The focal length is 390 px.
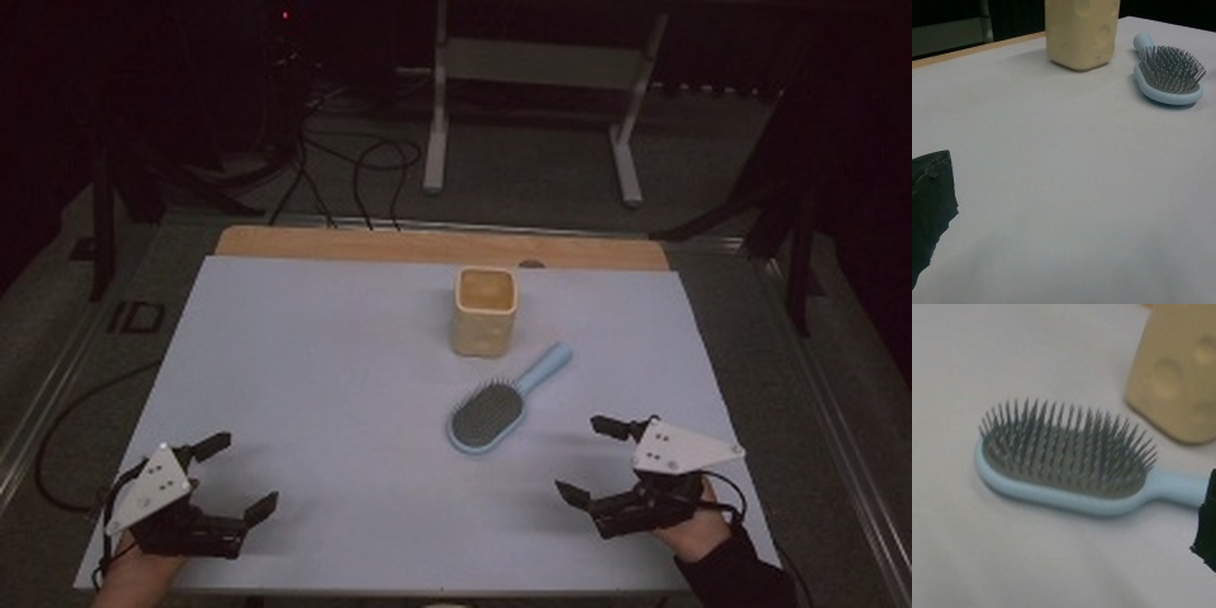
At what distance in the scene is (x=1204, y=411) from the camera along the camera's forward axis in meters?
0.29

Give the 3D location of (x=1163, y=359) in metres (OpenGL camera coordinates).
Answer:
(0.071, 0.070, -0.298)

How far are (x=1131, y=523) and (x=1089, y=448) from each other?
0.180 ft

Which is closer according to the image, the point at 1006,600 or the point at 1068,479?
the point at 1006,600

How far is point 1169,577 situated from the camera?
9.05 inches

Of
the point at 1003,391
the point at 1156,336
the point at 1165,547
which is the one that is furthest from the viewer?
the point at 1003,391

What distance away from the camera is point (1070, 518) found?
24.6 centimetres

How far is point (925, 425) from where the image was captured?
284 mm

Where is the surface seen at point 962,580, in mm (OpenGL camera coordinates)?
(-55, -68, -200)

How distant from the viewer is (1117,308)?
19.78 inches

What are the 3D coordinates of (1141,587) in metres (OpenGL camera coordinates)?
(0.042, -0.073, -0.221)

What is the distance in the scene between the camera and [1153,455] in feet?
1.00

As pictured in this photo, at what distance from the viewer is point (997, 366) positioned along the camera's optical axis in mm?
360

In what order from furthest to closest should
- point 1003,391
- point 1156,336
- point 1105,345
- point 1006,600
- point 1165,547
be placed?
point 1105,345 → point 1003,391 → point 1156,336 → point 1165,547 → point 1006,600

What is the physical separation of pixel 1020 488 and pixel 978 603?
7.4 centimetres

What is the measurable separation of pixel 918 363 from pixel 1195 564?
10.99 inches

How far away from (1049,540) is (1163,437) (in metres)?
0.14

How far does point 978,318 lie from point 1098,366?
0.15 metres

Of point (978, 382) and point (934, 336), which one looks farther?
point (934, 336)

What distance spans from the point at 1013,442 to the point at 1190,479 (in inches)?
4.60

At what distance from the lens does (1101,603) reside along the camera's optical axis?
209 millimetres

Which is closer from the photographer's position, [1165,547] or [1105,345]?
[1165,547]

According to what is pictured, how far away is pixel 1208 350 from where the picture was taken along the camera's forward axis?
0.27 metres
